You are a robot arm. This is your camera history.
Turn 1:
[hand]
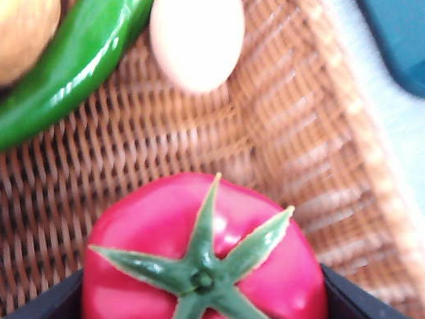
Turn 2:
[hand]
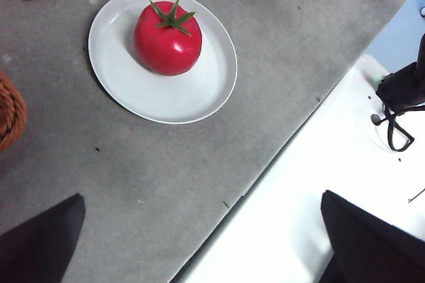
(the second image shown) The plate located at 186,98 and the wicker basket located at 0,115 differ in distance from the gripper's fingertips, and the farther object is the plate.
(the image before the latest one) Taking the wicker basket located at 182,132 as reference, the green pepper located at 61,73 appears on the left side in the photo.
